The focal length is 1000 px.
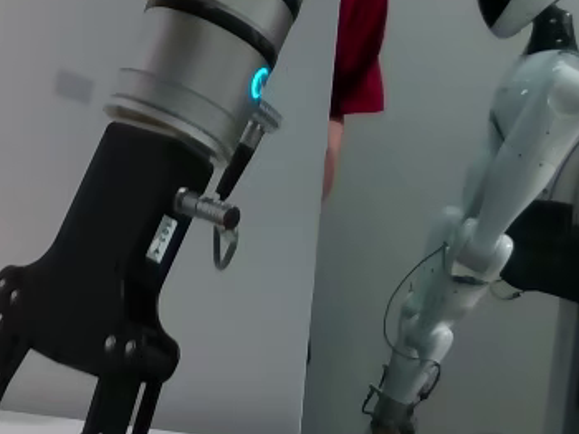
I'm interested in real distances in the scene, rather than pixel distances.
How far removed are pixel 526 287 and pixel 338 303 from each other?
546 millimetres

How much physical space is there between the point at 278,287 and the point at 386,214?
1.704 m

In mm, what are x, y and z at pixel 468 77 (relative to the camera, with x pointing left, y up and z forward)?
(-420, 329, 2465)

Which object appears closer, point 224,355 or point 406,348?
point 224,355

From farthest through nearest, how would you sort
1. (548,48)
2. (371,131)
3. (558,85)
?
(371,131) → (548,48) → (558,85)

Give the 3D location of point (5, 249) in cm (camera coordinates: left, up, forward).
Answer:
(23.0, -2.6, 80.2)

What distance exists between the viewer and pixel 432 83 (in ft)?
8.100

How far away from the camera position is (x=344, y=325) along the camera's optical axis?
2513 millimetres

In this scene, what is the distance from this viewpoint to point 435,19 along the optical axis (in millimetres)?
2459

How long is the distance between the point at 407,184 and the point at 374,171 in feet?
0.280

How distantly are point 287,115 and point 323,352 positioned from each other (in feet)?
5.831

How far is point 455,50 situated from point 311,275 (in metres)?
1.752

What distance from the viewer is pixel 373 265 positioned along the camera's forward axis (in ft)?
8.201

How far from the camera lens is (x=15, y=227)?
801 mm

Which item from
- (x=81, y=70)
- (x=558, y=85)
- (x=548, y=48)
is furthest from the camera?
(x=548, y=48)

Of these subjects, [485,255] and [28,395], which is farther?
[485,255]

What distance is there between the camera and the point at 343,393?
2.526 meters

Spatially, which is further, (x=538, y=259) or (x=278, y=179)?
(x=538, y=259)

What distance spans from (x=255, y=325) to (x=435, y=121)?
173.6 cm

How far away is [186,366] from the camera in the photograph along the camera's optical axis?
806 mm

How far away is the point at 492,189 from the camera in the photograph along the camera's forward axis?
188.2 cm

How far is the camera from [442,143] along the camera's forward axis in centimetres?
247.5

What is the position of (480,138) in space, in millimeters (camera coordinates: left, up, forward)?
(-451, 185, 2472)
